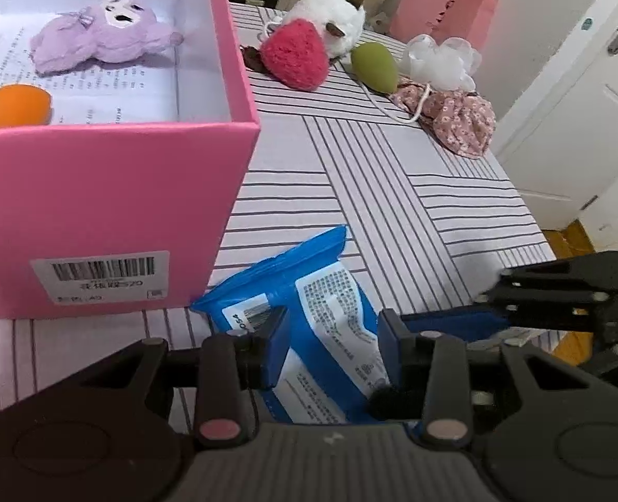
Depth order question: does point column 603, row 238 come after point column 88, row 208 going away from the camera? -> yep
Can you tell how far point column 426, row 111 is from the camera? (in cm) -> 33.2 cm
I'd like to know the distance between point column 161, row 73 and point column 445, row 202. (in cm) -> 23.9 cm
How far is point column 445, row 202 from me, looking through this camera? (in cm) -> 28.9 cm
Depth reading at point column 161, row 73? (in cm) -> 24.9 cm
